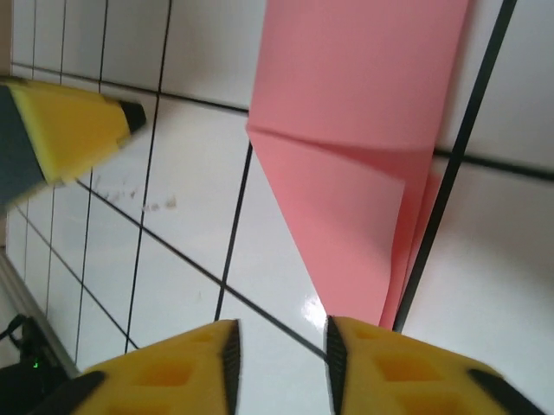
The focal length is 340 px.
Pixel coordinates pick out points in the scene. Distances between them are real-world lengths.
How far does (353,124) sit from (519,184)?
64 mm

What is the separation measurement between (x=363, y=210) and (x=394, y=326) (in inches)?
1.89

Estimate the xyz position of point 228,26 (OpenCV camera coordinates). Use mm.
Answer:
(-27, -104, 190)

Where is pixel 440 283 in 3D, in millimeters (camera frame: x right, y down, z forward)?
(60, 26, 124)

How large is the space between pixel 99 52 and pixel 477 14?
297mm

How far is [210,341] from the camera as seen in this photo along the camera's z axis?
0.08m

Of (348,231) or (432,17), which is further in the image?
(348,231)

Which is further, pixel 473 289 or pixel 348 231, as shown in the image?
pixel 348 231

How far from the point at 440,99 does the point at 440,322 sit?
0.266 feet

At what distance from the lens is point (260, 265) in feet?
0.60

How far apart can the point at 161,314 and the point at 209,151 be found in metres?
0.13

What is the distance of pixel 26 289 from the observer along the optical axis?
1.597ft

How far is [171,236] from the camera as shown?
236 mm

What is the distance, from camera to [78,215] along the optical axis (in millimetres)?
346

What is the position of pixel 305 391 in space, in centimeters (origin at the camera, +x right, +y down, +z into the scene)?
(1.4, 8.8, 16.6)

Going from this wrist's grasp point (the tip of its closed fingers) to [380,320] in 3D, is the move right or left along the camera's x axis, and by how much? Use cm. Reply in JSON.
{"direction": "right", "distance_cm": 4.0}

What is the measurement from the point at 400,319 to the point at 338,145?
2.99 inches

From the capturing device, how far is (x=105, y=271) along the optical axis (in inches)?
12.16

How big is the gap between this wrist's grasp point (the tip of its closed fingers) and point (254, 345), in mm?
103

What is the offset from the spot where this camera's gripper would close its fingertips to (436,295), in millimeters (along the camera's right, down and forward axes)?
(57, -3, 32)

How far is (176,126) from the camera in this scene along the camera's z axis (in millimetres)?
227

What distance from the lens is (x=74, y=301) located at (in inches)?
14.34

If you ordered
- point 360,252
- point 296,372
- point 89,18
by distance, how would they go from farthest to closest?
1. point 89,18
2. point 296,372
3. point 360,252

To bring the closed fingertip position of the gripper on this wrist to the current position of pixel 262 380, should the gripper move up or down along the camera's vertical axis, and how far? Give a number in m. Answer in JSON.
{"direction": "down", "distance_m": 0.058}

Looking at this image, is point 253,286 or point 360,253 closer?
point 360,253

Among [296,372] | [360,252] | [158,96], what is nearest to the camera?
[360,252]

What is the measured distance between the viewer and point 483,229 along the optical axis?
0.11 metres
